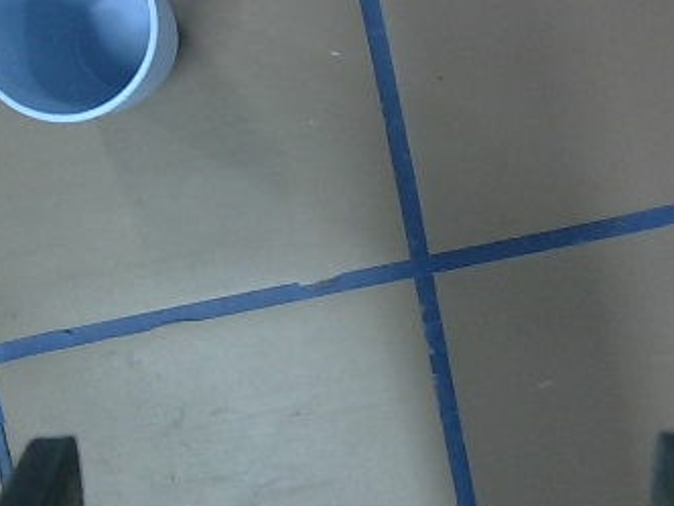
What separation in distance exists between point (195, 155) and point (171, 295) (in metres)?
0.074

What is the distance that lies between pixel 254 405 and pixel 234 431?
0.018 m

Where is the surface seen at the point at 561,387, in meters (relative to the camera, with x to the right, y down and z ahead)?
(0.114, 0.068, 0.492)

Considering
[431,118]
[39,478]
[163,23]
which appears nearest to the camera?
[39,478]

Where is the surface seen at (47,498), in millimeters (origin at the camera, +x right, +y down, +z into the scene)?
(-38, 33, 126)

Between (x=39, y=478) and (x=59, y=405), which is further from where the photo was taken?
(x=59, y=405)

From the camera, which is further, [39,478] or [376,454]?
[376,454]

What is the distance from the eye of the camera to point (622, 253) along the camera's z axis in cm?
48.1

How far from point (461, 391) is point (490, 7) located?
0.634 ft

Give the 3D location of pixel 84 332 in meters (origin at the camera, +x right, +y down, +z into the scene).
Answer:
(-0.132, 0.041, 0.493)

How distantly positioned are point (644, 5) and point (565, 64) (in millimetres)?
46

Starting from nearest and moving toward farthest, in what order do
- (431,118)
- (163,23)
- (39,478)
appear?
(39,478) < (163,23) < (431,118)

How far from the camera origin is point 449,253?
48.2 centimetres

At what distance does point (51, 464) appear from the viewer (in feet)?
0.436

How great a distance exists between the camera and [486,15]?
46.3 centimetres

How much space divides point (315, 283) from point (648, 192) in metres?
0.171

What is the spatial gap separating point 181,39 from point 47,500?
1.220 ft

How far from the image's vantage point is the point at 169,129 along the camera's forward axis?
0.476m

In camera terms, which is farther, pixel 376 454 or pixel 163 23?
pixel 376 454

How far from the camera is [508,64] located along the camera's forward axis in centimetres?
46.7

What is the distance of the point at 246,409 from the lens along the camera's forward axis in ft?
1.633

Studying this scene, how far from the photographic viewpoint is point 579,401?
0.494 m

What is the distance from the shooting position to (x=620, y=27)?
463mm
